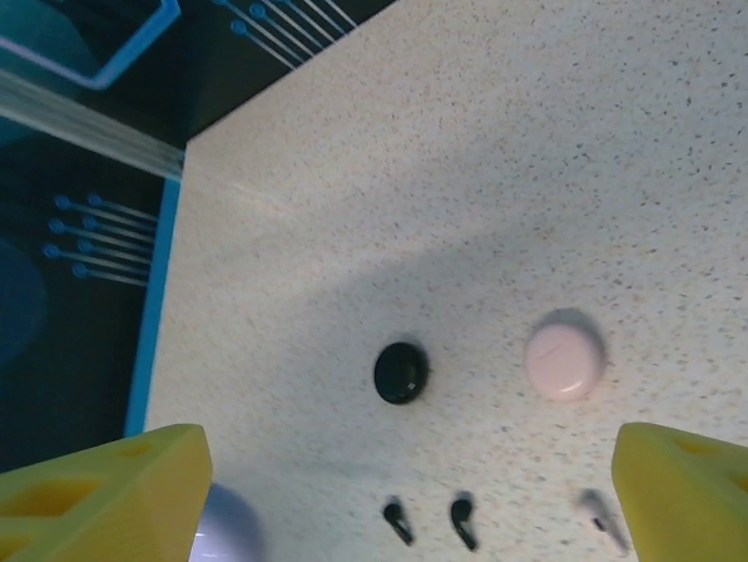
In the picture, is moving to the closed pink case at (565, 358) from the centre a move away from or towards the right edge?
Towards.

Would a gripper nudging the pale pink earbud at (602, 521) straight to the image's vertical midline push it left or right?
Left.

